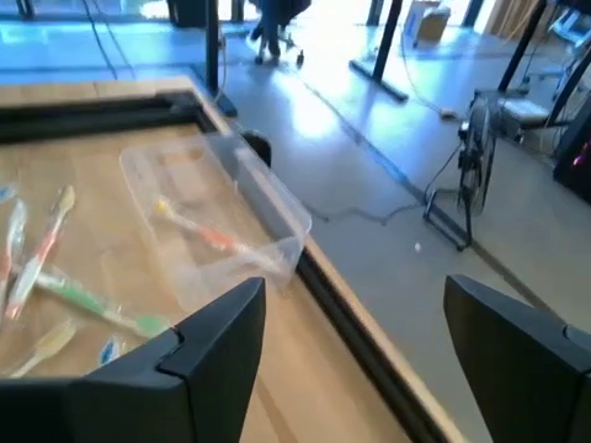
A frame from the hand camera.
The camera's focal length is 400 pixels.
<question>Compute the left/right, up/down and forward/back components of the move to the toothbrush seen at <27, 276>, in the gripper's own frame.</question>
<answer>left 28.9 centimetres, down 12.3 centimetres and forward 23.1 centimetres</answer>
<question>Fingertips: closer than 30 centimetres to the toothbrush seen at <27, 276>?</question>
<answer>no</answer>
